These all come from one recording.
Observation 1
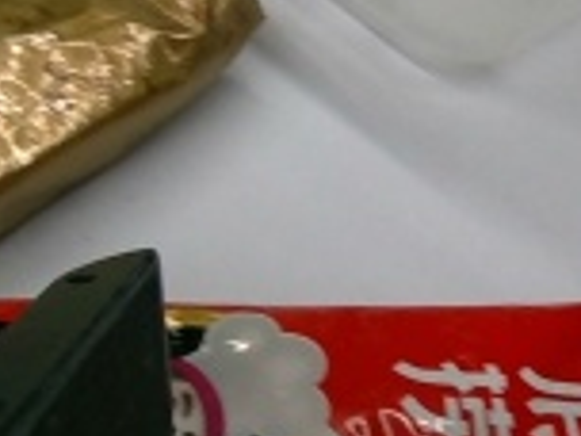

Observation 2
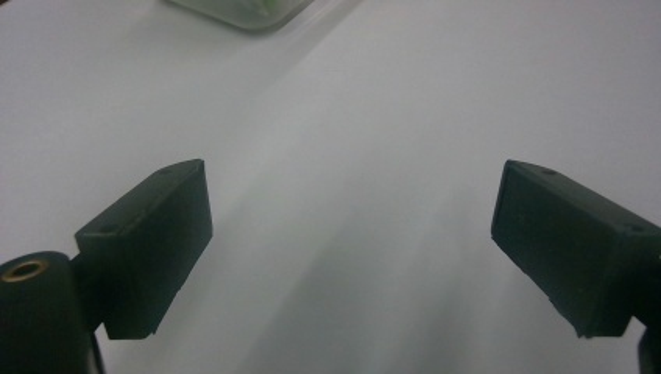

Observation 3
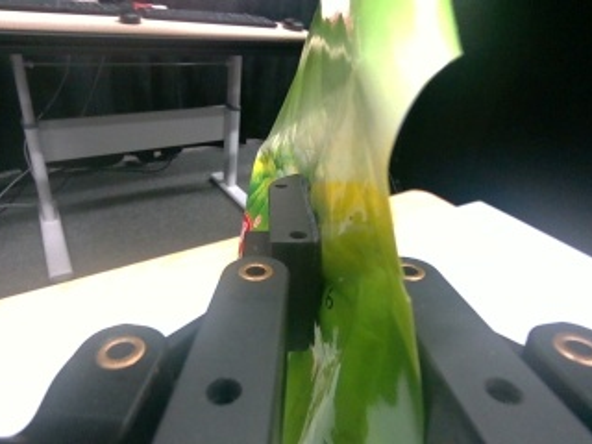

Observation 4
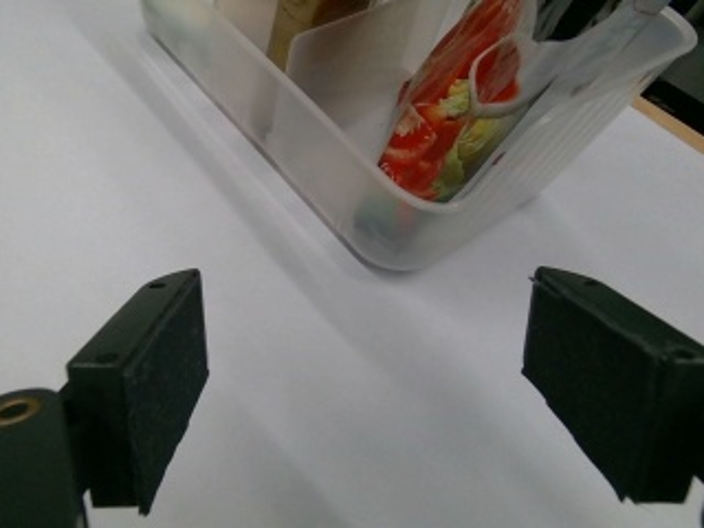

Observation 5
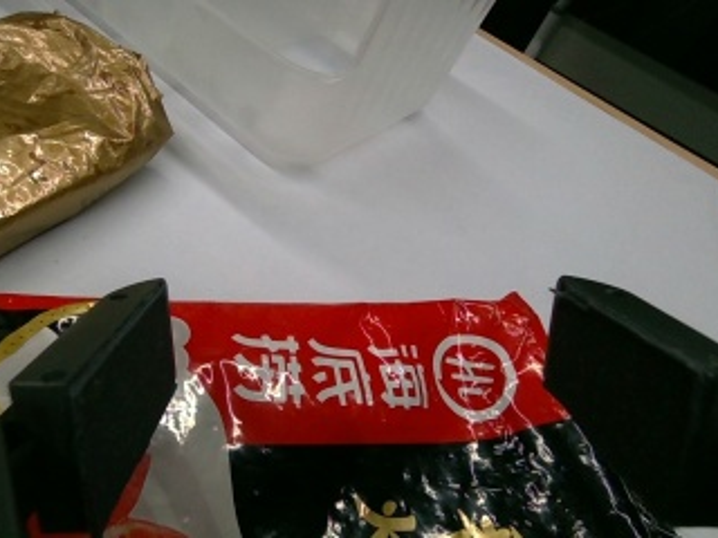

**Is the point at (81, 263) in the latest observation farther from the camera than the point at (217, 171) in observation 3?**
no

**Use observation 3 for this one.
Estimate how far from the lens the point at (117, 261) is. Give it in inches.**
52.9 inches

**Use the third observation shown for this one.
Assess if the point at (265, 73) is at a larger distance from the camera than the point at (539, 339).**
yes

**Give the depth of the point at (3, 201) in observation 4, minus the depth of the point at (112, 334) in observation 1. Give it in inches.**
3.8 inches

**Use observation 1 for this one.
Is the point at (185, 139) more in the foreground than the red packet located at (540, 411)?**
no

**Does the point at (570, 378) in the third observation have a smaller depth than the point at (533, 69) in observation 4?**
yes

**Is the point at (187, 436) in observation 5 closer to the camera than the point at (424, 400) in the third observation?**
no

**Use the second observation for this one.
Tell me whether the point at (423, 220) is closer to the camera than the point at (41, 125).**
yes

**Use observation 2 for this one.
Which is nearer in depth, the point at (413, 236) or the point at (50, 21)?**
the point at (413, 236)

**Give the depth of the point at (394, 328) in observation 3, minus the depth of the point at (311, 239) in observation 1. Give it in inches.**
-4.5 inches

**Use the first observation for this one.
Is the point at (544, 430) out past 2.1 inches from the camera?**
yes

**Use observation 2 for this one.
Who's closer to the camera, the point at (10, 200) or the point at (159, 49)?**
the point at (10, 200)

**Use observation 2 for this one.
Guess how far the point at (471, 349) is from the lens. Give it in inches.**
4.3 inches

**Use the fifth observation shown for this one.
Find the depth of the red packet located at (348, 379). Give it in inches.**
5.1 inches

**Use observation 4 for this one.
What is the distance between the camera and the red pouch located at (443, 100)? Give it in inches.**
7.1 inches

